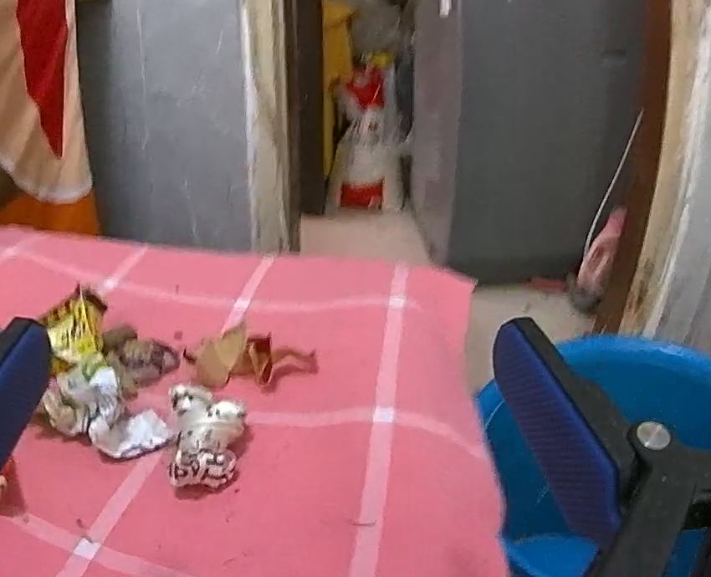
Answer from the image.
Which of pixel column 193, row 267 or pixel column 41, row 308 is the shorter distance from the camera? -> Pixel column 41, row 308
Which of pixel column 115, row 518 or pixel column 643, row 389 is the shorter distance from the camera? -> Pixel column 115, row 518
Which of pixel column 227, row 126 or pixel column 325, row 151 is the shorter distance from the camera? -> Pixel column 227, row 126
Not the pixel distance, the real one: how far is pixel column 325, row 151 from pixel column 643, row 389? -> 135.8 cm
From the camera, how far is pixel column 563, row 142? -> 109.1 cm
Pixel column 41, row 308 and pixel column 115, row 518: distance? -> 19.4 cm
